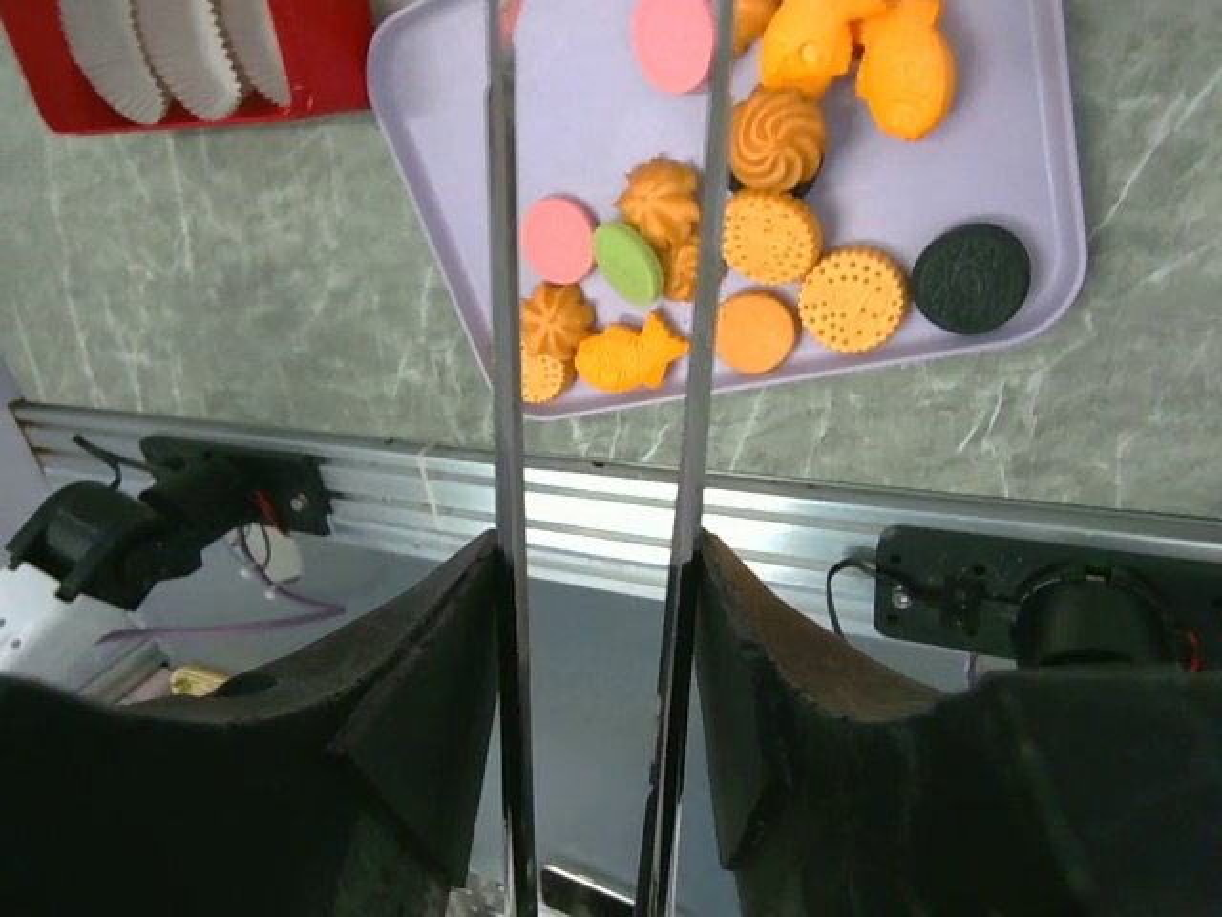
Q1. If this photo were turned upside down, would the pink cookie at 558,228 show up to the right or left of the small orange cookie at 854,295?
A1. Right

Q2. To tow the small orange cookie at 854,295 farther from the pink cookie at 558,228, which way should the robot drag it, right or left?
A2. Right

